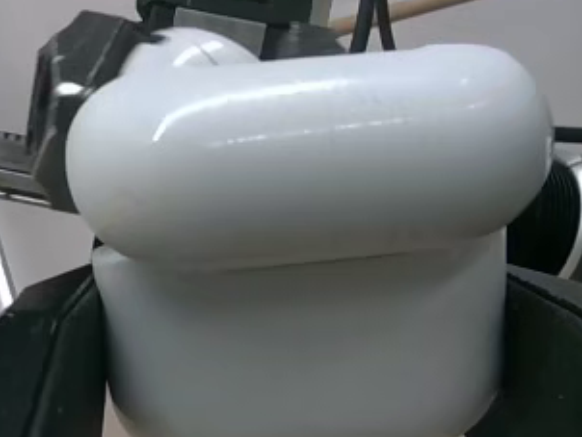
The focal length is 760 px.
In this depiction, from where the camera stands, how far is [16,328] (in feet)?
0.250

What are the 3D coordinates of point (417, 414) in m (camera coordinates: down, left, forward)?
(0.024, -0.015, 0.091)

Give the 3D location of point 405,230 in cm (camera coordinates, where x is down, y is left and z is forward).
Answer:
(0.1, -1.2, 7.9)

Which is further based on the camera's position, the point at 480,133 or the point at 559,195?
the point at 559,195

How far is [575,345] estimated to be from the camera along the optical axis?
0.257 feet

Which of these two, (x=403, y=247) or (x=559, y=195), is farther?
(x=559, y=195)

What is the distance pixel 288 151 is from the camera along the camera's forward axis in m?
0.073

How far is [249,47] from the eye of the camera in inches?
6.29

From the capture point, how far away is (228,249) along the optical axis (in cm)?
7.7

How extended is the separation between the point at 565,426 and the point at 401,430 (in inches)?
0.79

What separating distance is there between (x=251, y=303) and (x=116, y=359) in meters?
0.019

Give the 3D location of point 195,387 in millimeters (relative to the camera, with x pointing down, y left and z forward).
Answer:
(20, 11, 88)

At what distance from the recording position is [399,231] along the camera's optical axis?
3.10 inches

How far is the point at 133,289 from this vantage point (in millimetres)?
86

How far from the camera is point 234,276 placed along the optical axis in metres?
0.085

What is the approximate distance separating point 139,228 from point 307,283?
0.069ft

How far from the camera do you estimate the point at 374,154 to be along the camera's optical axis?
7.4cm
